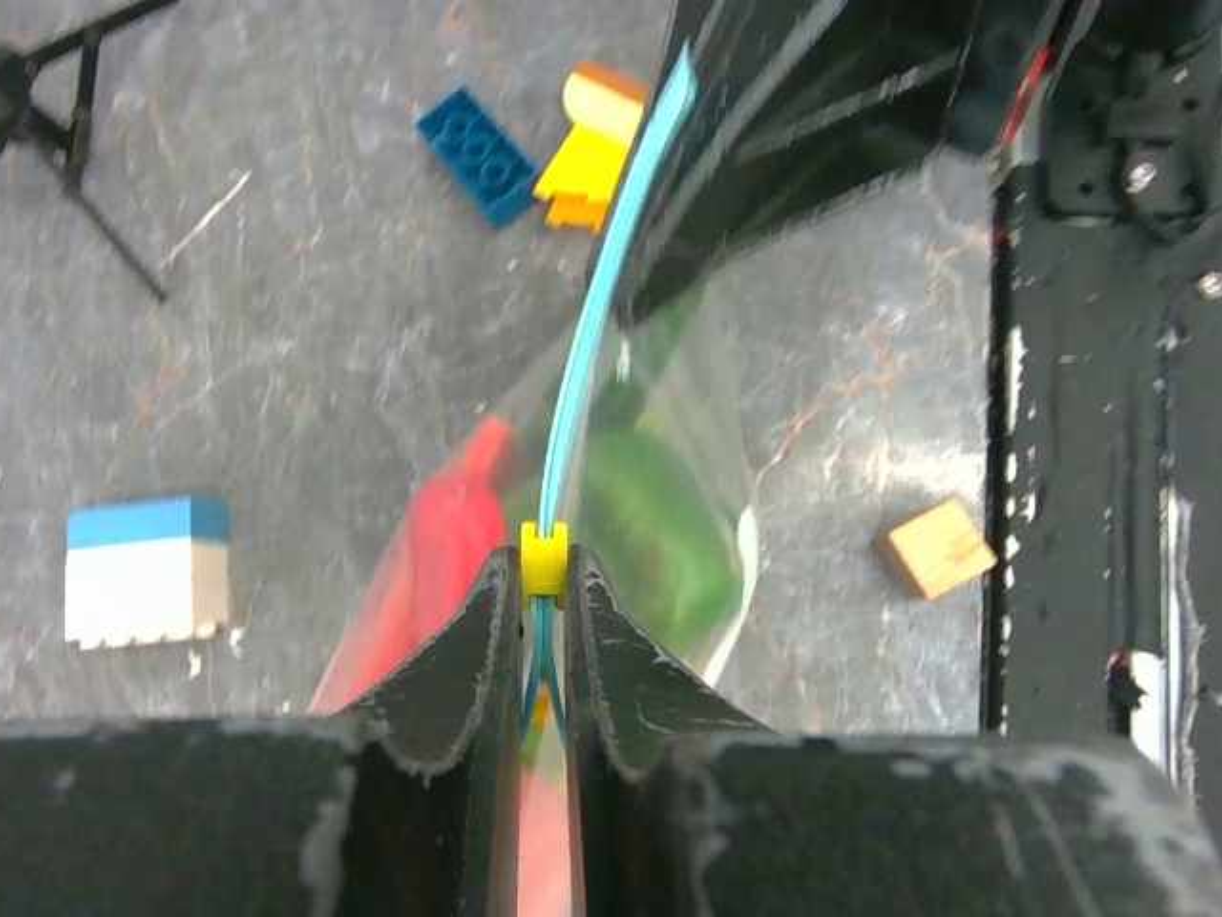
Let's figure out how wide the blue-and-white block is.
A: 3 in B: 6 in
A
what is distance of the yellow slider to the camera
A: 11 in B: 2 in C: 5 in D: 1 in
C
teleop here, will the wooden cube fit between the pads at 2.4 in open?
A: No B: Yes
B
